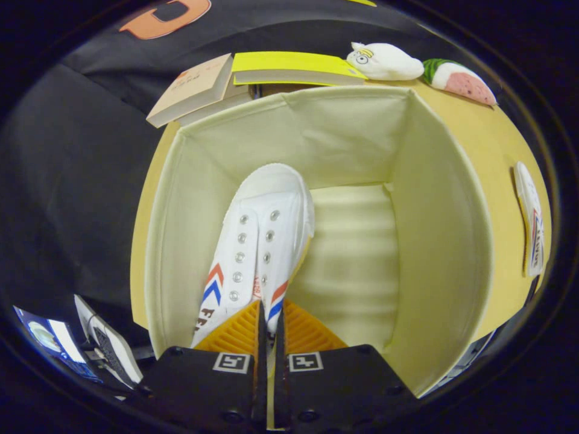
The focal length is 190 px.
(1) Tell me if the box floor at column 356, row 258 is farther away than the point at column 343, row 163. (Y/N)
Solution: Y
